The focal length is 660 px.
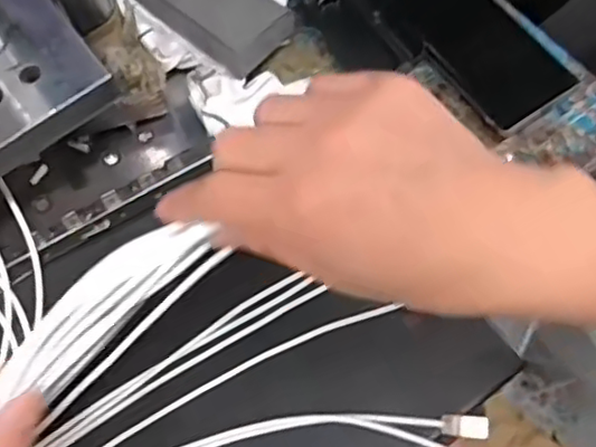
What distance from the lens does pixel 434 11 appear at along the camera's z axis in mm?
544

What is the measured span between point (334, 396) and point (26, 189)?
0.316 metres

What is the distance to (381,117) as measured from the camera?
0.822 feet

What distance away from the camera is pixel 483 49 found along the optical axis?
1.725 ft

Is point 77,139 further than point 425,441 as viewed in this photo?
Yes

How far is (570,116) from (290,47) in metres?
0.216

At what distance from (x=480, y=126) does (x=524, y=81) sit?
0.060 m

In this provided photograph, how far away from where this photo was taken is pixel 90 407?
351 millimetres

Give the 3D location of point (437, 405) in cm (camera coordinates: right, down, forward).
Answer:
(12.5, 16.3, 58.2)

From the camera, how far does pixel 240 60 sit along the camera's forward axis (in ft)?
1.548

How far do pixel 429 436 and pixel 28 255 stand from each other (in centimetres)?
28.7

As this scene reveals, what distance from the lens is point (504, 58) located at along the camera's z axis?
20.36 inches

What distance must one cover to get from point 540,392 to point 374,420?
33.29 inches

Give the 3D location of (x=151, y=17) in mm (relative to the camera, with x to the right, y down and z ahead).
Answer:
(-109, -152, 496)

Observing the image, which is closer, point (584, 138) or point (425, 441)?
point (425, 441)

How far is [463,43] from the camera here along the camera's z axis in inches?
21.03

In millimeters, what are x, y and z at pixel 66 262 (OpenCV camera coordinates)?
(-160, 27, 451)

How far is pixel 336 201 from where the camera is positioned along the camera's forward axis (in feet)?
0.781

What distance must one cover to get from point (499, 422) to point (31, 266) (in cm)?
39.4

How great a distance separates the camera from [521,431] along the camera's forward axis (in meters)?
0.551
